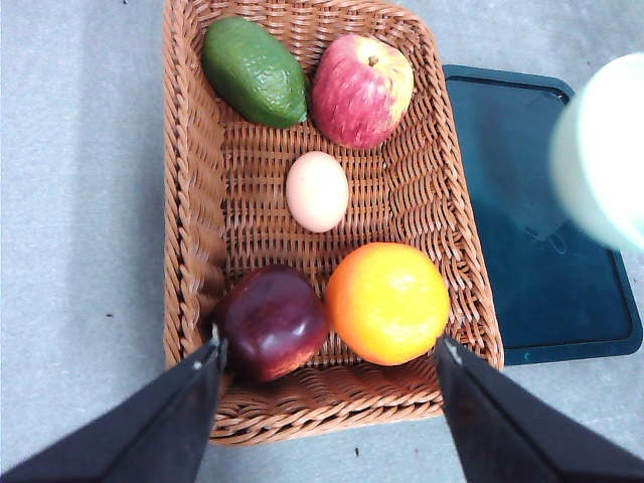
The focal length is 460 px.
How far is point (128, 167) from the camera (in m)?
0.32
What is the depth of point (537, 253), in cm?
39.5
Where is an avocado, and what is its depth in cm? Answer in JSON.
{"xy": [252, 69], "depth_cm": 30.2}
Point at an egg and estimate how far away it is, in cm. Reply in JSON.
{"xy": [316, 180], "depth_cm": 30.5}
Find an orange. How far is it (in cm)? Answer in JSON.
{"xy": [387, 297], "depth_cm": 26.7}
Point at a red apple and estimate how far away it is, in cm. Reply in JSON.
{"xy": [363, 83], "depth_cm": 30.1}
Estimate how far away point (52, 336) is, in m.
0.28
